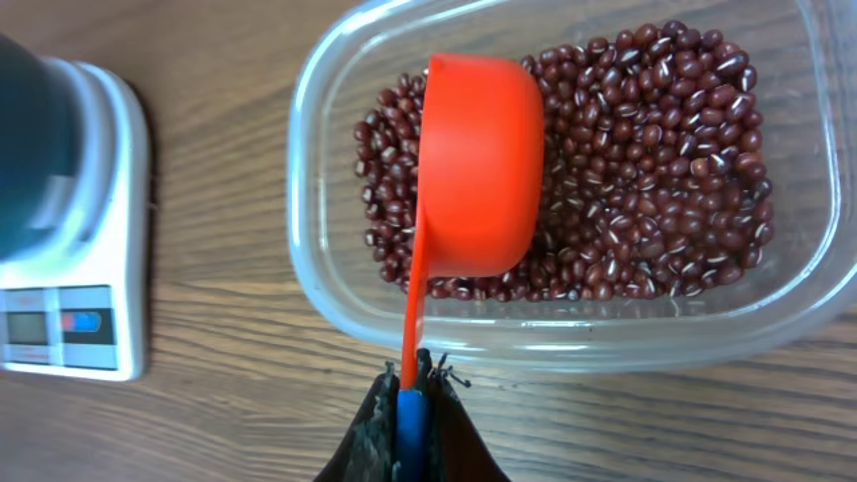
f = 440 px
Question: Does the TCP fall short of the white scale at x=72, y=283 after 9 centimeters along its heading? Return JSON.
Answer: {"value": true}

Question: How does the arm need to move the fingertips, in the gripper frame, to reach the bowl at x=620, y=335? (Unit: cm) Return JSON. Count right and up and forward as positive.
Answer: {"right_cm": 4.9, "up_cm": 0.4, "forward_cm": 1.7}

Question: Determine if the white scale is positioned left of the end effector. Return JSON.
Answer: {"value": true}

